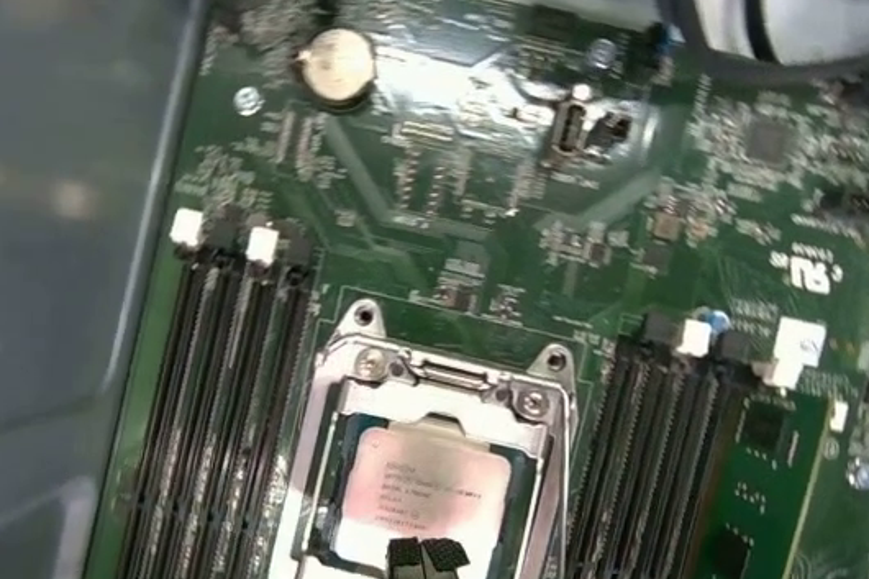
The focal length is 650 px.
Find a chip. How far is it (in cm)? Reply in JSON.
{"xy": [420, 481], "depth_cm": 17.9}
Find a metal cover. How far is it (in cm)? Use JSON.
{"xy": [436, 386], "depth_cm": 18.0}
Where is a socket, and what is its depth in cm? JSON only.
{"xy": [325, 461], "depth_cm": 18.4}
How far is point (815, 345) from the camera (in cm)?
18.3
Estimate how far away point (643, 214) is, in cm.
18.4
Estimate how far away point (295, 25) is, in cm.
18.5
